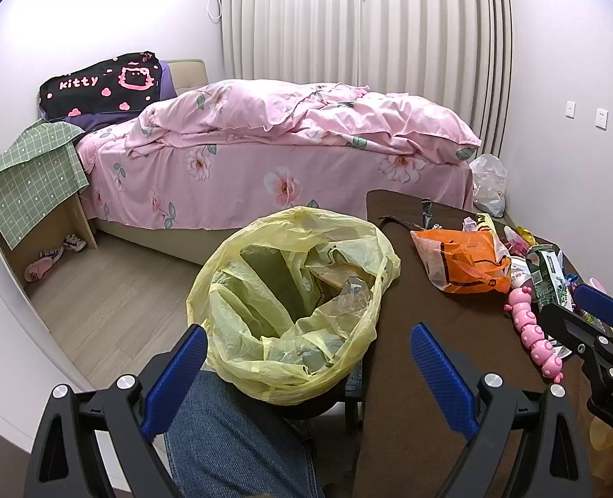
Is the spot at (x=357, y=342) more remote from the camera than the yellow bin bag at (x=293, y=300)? No.
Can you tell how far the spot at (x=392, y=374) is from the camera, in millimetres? Approximately 211 millimetres.
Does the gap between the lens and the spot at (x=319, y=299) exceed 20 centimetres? Yes.
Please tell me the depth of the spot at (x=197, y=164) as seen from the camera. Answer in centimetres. Approximately 78.0 centimetres.
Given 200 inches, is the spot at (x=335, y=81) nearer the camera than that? Yes.
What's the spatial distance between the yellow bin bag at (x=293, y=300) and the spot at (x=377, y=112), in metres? Approximately 0.469 metres.
